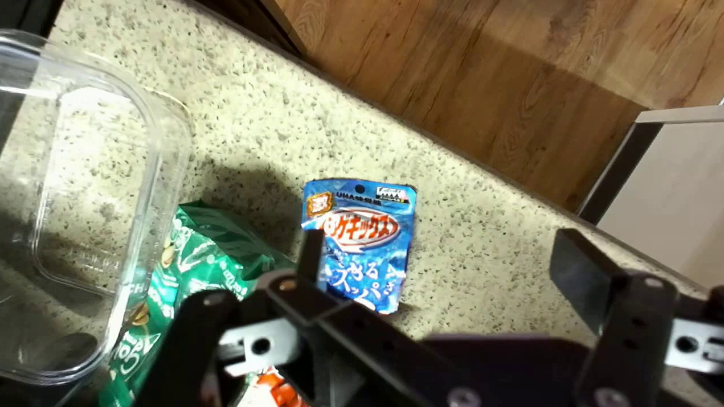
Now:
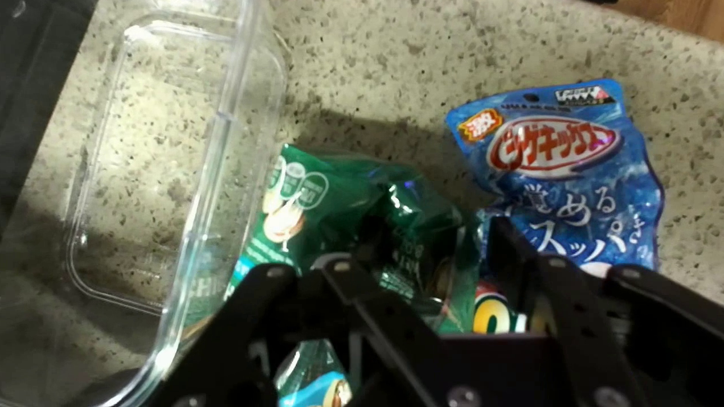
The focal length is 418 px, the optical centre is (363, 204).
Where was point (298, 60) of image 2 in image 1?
[199, 130]
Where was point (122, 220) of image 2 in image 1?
[66, 225]
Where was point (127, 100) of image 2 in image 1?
[68, 139]
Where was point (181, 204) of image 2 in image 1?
[110, 220]
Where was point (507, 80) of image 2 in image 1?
[340, 169]
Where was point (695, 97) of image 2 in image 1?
[451, 198]
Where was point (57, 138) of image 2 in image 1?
[12, 158]
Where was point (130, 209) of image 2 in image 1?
[71, 219]
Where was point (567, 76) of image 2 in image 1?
[378, 173]
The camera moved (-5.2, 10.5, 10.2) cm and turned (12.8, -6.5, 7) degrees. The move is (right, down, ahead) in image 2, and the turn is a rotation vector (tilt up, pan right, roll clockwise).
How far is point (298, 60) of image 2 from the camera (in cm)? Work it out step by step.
Match in image 1: (199, 130)
Lens distortion: small
Without the rotation = (199, 130) rotated by (-12.8, 6.5, -7) degrees = (251, 242)
Shift in y = 242 - 60 = 182 px
Pixels from centre = 242 - 204 = 38 px
Depth = (focal length × move down - pixels from centre × move ahead) / shift = (418 × 10.5 - 38 × 10.2) / 182 = (4389 - 387.6) / 182 = 4001.4 / 182 = 22.0 cm
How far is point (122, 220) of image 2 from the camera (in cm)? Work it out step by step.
Match in image 1: (66, 225)
Lens distortion: small
Without the rotation = (66, 225) rotated by (-12.8, 6.5, -7) degrees = (131, 349)
Shift in y = 349 - 220 = 129 px
Pixels from centre = 349 - 204 = 145 px
Depth = (focal length × move down - pixels from centre × move ahead) / shift = (418 × 10.5 - 145 × 10.2) / 129 = (4389 - 1479) / 129 = 2910 / 129 = 22.6 cm
